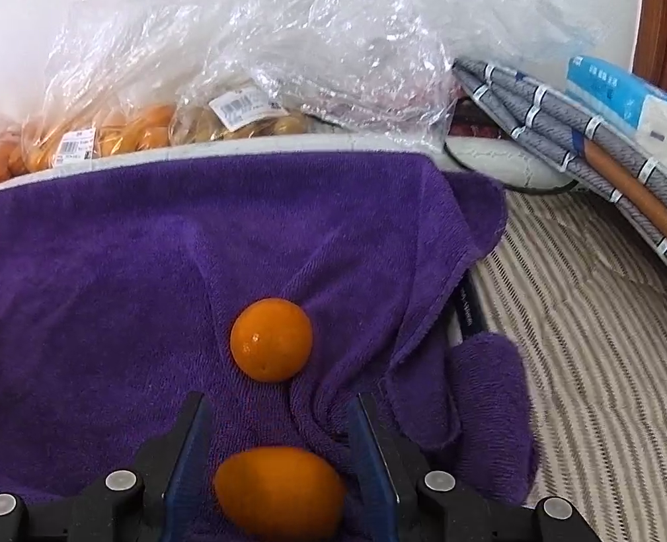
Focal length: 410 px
whats closer to the camera the point at [505, 259] or the point at [221, 330] -> The point at [221, 330]
Is the point at [472, 526] set back farther from the camera than the point at [76, 301]? Return a boolean. -> False
What is the Euclidean distance between the point at [472, 526] and the point at [76, 301]? Report lengths in millimetres. A rough figure will do. -> 213mm
At what distance from the camera does the point at [11, 434] appear? Report lengths in millimetres. A rough figure will do. -> 131mm
Which is further off, the point at [560, 124] or the point at [320, 440]? -> The point at [560, 124]
Now find how far the point at [11, 434] is from the point at [221, 330]. Report lengths in millimetres. A rough figure will do. -> 115mm
